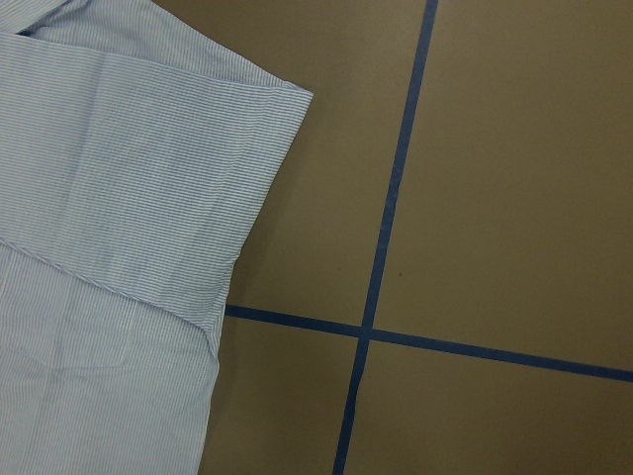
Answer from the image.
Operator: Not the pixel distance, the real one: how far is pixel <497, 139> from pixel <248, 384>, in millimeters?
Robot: 307
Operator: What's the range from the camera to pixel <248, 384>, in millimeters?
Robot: 402
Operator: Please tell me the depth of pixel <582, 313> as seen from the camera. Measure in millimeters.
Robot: 415
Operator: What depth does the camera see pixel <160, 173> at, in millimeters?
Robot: 384
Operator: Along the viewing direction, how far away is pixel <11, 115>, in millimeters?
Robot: 378
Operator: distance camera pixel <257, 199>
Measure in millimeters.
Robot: 382
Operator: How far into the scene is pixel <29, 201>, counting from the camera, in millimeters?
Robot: 382
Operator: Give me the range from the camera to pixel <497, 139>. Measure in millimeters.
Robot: 403
